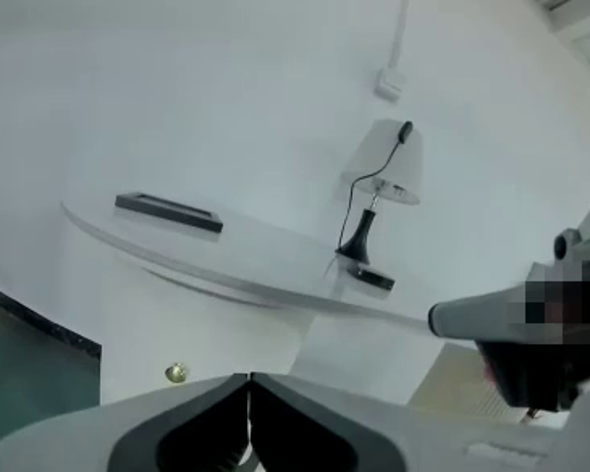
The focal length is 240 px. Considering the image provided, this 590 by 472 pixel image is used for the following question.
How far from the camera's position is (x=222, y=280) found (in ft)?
0.597

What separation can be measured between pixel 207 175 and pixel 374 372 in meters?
0.948

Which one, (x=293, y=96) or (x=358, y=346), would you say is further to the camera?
(x=358, y=346)

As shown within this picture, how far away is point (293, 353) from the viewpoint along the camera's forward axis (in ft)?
1.126

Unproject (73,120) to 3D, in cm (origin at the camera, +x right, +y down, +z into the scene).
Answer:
(-77.8, -44.6, 62.9)

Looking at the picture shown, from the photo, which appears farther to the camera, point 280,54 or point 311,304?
point 280,54

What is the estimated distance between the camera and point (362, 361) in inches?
33.58

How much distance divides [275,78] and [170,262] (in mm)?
774

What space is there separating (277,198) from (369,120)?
0.409 m

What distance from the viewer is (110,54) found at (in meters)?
0.622

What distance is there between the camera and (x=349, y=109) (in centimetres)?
77.4

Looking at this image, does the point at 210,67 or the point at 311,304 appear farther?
the point at 210,67

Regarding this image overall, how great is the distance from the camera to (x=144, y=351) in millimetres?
250

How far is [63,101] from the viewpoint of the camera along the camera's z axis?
0.610 meters

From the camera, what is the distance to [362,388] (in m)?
0.870

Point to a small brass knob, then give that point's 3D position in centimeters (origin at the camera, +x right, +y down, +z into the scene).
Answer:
(175, 370), at (-14.1, 16.4, 24.5)

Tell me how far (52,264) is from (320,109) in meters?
1.150

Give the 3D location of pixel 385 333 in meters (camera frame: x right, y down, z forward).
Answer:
(0.342, 0.354, 0.851)
